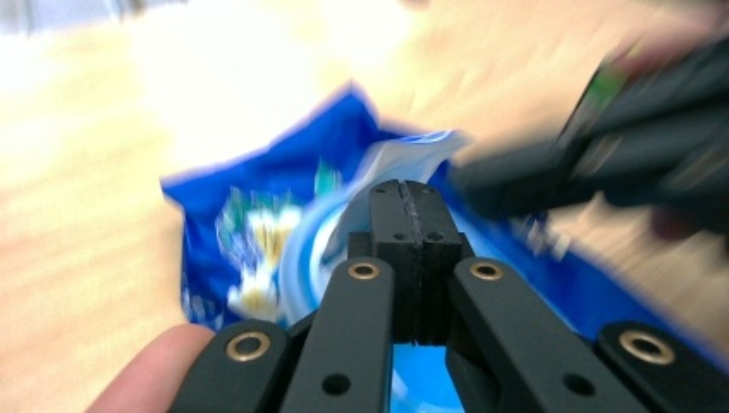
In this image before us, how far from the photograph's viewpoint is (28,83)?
256 mm

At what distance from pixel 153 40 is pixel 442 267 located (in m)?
0.319

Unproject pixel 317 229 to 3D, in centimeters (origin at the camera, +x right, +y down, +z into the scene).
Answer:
(-1.5, 0.8, 12.6)

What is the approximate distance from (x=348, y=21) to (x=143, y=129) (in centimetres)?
19.0

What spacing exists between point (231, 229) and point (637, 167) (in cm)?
13.7

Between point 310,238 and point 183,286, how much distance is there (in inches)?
2.26

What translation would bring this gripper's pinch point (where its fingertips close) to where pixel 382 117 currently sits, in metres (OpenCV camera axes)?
(0.002, -0.062, 0.124)

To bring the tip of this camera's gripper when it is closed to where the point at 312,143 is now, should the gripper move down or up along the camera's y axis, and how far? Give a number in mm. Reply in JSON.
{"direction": "up", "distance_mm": 36}

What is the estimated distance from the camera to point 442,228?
0.282 ft

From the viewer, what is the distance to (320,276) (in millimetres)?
126

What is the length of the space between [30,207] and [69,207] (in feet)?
0.065

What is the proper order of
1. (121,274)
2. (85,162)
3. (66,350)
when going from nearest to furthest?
(66,350)
(121,274)
(85,162)

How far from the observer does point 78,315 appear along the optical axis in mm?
153

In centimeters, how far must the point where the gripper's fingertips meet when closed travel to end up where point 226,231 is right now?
7.3

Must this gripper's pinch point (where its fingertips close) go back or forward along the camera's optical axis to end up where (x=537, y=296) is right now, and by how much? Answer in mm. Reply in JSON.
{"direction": "back", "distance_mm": 49}

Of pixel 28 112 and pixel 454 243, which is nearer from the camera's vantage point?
pixel 454 243

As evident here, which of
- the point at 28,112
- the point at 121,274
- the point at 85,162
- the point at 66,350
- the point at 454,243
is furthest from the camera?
the point at 28,112

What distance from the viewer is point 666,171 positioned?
0.320 feet

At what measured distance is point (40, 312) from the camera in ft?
0.503

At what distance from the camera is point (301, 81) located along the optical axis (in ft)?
0.859

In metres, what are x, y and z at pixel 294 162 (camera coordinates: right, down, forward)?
(-0.032, -0.020, 0.176)

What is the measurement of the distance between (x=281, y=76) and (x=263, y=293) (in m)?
0.182

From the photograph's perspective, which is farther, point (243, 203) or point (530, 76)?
point (530, 76)

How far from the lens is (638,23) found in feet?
1.064

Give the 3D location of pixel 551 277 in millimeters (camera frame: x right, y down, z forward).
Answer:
(74, 28, 145)

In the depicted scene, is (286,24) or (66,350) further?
(286,24)

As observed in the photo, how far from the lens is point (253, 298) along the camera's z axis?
0.134m
